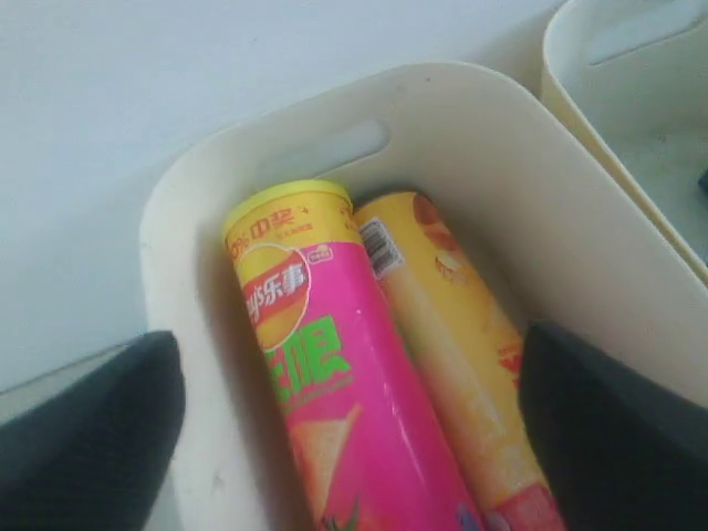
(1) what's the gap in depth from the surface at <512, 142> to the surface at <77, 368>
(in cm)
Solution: Around 11.1 centimetres, I think.
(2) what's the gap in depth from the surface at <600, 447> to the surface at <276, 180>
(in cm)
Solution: Around 19.6 centimetres, I think.
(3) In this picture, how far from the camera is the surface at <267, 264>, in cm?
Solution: About 24.7 centimetres.
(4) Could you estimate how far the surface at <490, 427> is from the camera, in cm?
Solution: It's roughly 21.9 centimetres from the lens.
